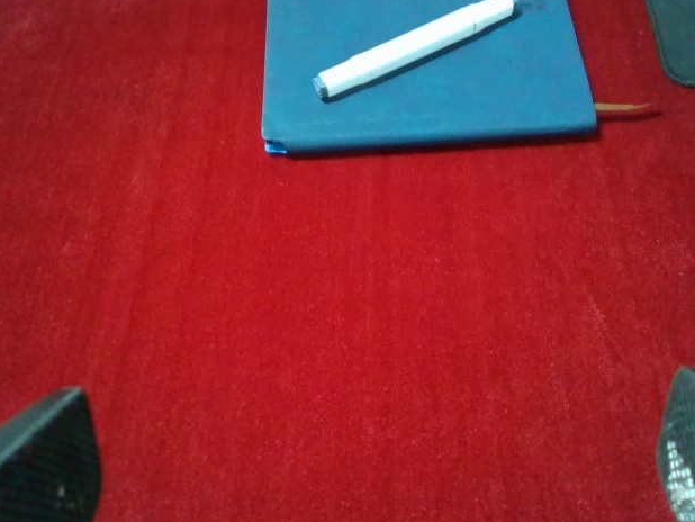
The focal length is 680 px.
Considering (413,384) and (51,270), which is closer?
(413,384)

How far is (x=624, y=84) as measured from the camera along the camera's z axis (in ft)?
1.49

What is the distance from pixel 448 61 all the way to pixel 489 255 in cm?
14.4

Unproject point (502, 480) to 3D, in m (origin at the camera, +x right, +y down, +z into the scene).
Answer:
(0.074, 0.106, 0.333)

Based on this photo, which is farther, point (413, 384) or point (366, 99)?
point (366, 99)

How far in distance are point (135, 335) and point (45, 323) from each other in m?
0.05

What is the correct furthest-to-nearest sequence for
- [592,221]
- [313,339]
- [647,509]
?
[592,221] > [313,339] > [647,509]

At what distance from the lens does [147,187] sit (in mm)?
438

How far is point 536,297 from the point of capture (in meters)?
0.38

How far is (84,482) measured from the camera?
11.5cm

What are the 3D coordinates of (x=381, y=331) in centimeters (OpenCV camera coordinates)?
(1.9, 3.9, 37.7)

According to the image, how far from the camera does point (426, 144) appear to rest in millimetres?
435

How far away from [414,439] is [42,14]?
0.43 m

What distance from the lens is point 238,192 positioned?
0.43 metres

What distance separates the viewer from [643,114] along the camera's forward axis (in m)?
0.44

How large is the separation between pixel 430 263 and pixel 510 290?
4.7cm

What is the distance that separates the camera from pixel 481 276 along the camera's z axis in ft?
1.28

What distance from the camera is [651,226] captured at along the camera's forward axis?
15.71 inches

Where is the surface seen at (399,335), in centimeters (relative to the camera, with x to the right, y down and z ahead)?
(2.9, 4.1, 37.5)

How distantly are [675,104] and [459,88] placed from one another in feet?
0.45

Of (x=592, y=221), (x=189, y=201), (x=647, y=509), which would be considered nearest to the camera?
(x=647, y=509)

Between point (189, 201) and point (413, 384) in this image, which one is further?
point (189, 201)

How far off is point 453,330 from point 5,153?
0.32 metres
